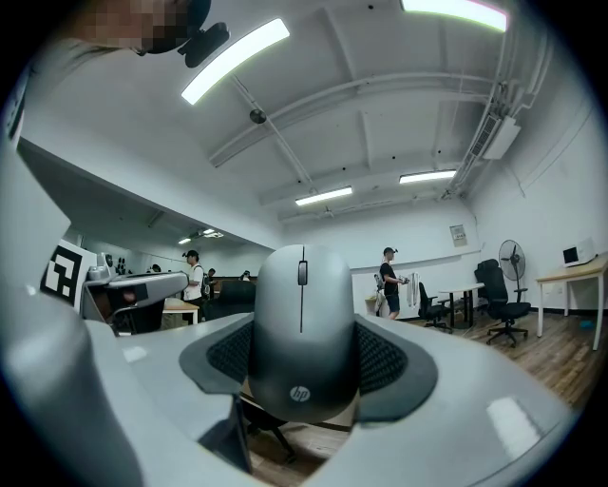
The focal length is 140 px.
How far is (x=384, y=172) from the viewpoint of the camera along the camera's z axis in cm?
261.4

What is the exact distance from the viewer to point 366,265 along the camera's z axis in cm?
367.6

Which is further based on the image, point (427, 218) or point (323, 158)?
point (427, 218)

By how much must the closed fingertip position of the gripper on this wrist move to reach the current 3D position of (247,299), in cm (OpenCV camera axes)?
(-45.0, 39.9, 96.3)

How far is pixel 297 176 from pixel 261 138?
127.2 centimetres

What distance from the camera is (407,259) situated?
3.267 m

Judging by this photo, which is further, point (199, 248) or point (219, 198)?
point (199, 248)

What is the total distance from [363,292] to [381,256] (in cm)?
108.4

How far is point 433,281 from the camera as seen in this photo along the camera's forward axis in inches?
114.31

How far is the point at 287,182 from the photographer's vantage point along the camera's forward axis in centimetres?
335.1

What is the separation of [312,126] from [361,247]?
10.189 ft

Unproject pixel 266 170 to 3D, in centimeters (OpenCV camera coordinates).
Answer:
(-84.3, -161.9, 295.6)

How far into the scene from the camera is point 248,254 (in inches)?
204.79

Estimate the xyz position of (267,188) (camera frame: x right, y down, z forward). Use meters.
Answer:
(-0.959, -1.418, 3.550)

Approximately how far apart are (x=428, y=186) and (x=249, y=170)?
4.508 m

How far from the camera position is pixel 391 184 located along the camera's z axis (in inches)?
123.05

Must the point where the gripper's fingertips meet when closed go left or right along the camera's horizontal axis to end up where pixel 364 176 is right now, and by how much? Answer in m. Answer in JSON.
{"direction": "right", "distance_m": 1.297}

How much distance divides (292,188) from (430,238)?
3899mm

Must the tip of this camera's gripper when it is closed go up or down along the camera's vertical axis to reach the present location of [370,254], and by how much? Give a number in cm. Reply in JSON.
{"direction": "down", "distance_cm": 25.5}

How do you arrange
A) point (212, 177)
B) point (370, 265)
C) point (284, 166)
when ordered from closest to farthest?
point (212, 177)
point (284, 166)
point (370, 265)

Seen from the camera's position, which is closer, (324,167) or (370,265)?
(324,167)

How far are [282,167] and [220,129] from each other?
4.731 feet

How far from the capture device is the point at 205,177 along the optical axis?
7.503 ft

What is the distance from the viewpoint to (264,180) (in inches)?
127.29

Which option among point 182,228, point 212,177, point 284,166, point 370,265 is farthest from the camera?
point 182,228

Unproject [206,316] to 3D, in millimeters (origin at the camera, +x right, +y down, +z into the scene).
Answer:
(-655, 492, 794)

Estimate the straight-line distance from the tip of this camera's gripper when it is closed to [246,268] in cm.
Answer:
550.1
